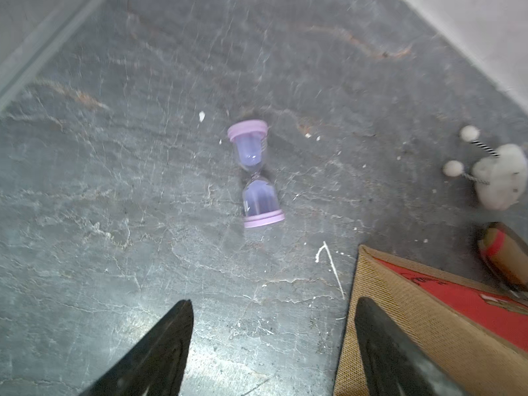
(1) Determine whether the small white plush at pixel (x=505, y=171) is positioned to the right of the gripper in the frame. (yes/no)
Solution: Yes.
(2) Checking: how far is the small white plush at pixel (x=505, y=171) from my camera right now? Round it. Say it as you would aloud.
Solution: Twelve inches.
